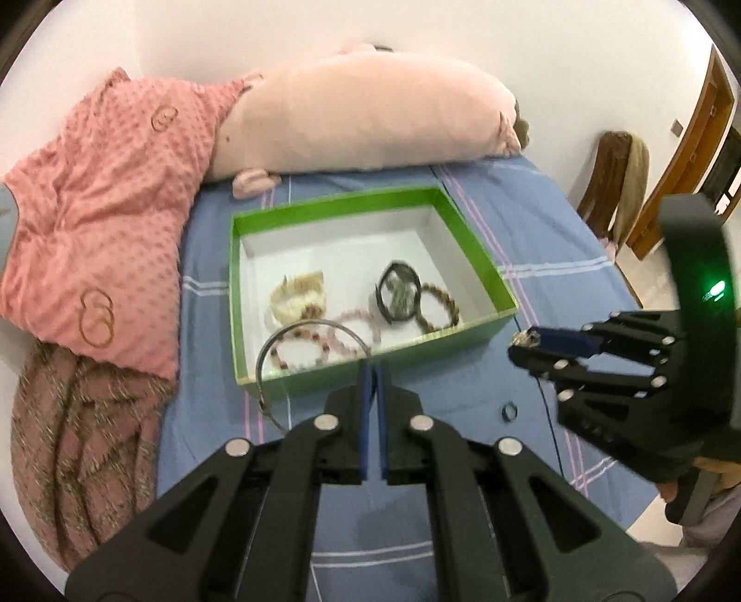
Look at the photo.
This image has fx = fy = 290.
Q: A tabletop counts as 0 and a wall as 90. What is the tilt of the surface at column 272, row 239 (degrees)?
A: About 86 degrees
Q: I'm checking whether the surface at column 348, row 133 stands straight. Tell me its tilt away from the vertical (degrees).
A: About 28 degrees
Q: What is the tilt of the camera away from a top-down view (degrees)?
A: About 32 degrees
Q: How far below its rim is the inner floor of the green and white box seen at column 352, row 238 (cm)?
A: About 7.0 cm
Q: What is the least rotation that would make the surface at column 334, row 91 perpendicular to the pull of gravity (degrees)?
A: About 38 degrees
